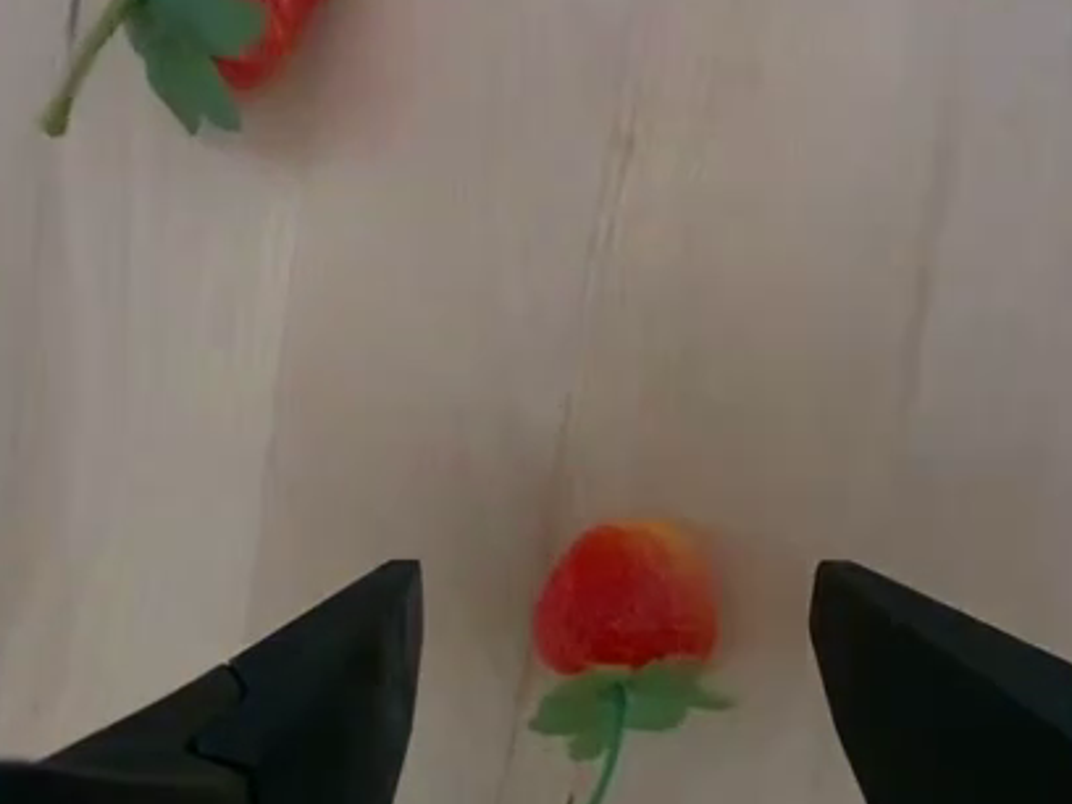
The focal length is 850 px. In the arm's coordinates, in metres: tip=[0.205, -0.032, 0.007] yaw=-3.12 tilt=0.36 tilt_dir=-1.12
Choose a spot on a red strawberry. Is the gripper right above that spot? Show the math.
Red strawberry: at (624, 597)
Going straight down, the gripper lands at: (605, 578)
Offset right in the picture ≈ 0.003 m
Offset up in the picture ≈ -0.003 m
Picture right, in the arm's axes = (cos(yaw), sin(yaw)) = (cos(-3.12), sin(-3.12)) = (-1.000, -0.022)
Picture up, in the arm's axes = (-sin(yaw), cos(yaw)) = (0.022, -1.000)
Move = offset right × picture right + offset up × picture up = 0.003 × (-1.000, -0.022) + (-0.003) × (0.022, -1.000) = (-0.003, 0.003) m
Target = tip + move = (0.205, -0.032) + (-0.003, 0.003) = (0.202, -0.029) m
Length of the move = √((-0.003)² + 0.003²) = 0.004 m
Lined up (within 0.02 m)? 0.004 < 0.02, so yes
